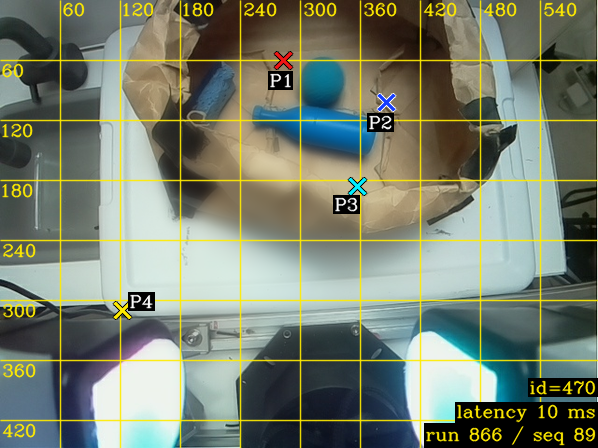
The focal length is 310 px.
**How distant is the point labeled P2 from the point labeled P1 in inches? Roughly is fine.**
About 5 inches

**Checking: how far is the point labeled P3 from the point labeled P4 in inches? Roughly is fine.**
About 11 inches

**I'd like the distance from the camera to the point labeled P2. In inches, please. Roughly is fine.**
About 12 inches

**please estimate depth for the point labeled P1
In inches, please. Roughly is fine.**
About 12 inches

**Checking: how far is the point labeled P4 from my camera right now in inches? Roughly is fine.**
About 12 inches

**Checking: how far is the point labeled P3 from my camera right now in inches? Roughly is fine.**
About 12 inches

